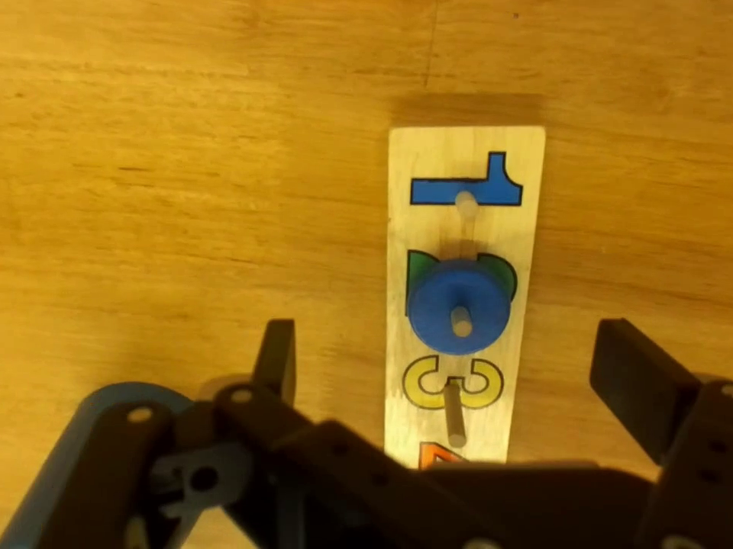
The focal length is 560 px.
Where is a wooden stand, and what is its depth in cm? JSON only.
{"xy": [447, 162], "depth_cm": 19.4}
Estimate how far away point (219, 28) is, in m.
0.194
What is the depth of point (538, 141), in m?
0.190
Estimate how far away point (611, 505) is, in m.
0.087
